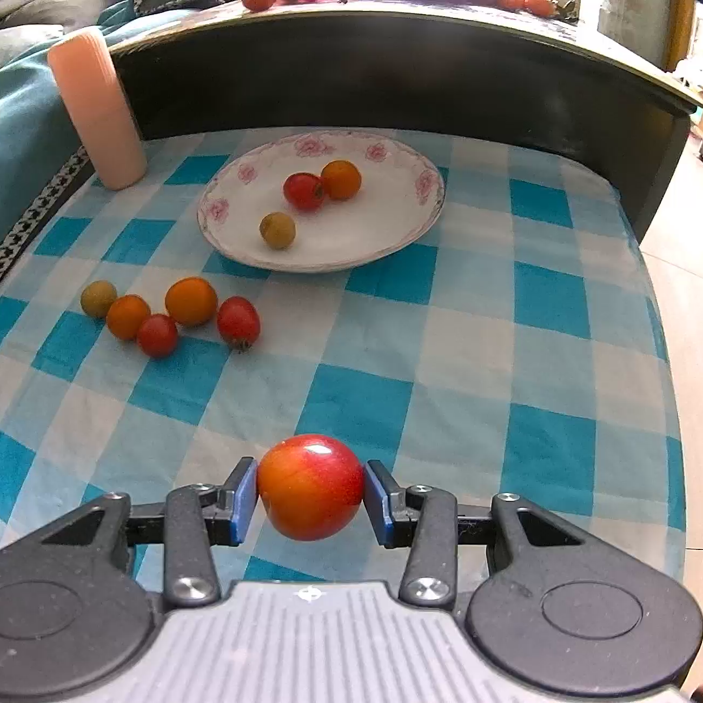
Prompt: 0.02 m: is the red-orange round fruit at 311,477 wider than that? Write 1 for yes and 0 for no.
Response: 1

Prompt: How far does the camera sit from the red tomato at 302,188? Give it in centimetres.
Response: 27.6 cm

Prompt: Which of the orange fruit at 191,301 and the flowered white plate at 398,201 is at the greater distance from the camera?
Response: the flowered white plate

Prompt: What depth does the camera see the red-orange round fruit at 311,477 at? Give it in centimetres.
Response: 12.5 cm

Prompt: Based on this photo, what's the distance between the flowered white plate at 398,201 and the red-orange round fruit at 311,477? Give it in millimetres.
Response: 240 mm

